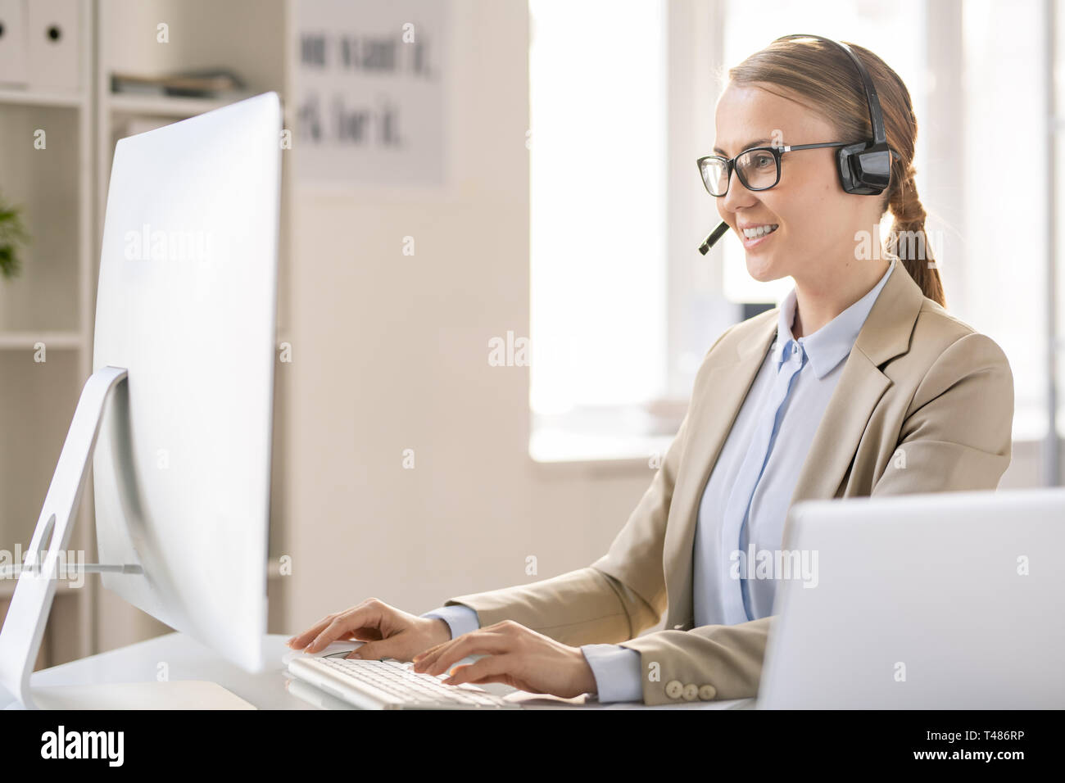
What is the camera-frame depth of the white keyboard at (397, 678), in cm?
104.0
